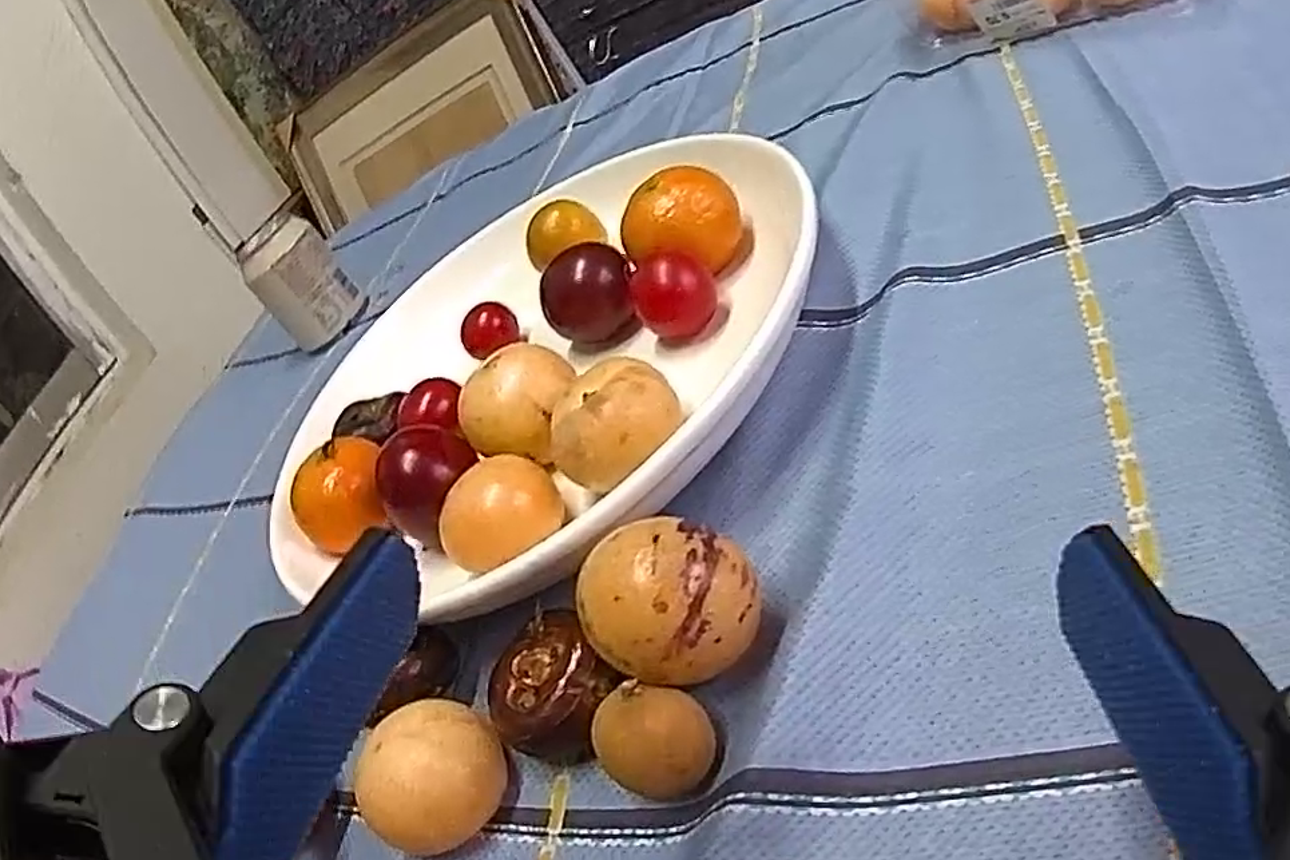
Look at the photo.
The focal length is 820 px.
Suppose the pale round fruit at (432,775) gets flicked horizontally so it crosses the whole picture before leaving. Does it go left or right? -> right
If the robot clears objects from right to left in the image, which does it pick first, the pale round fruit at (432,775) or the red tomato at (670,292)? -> the red tomato
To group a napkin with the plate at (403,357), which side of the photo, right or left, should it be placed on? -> left
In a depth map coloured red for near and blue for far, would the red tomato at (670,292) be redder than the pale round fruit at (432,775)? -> no
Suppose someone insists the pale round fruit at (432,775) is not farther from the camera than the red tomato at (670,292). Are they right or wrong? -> right
